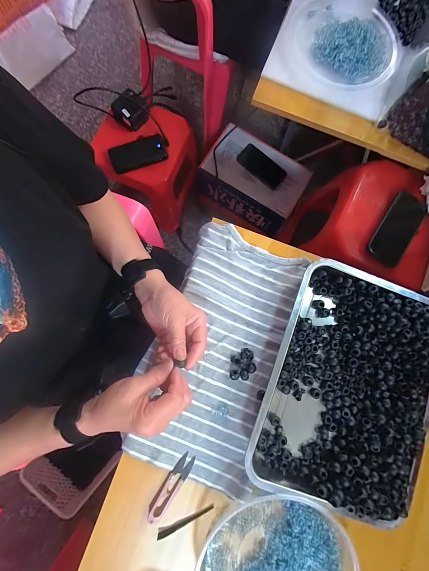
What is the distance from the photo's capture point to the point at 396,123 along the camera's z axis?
1.707 feet

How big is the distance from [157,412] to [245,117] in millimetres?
1220

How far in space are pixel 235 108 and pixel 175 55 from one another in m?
0.468

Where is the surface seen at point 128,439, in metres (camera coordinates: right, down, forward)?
(-0.130, 0.233, 0.384)

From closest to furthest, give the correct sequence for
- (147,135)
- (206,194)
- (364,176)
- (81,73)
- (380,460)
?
(380,460), (364,176), (147,135), (206,194), (81,73)

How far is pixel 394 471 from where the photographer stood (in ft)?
1.186

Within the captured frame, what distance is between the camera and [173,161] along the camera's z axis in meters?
0.737

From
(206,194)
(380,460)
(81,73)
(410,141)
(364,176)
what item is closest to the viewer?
(380,460)

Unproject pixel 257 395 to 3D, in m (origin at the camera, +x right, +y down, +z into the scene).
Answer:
(0.068, 0.176, 0.406)

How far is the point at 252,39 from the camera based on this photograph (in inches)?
24.96

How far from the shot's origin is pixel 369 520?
1.178ft

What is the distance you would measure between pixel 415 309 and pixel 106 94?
1.243 m

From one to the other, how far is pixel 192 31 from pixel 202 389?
0.911 meters

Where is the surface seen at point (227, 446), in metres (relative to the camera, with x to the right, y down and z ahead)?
(0.020, 0.250, 0.395)

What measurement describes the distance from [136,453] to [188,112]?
1.180 m

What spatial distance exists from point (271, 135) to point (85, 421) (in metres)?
1.194

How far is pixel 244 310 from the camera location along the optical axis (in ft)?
1.395

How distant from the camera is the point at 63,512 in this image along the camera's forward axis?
734mm

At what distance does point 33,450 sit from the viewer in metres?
0.310

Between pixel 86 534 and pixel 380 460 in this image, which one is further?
pixel 86 534

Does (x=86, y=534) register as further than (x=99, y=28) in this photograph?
No

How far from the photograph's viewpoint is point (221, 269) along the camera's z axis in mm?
431

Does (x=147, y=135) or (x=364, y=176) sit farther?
(x=147, y=135)
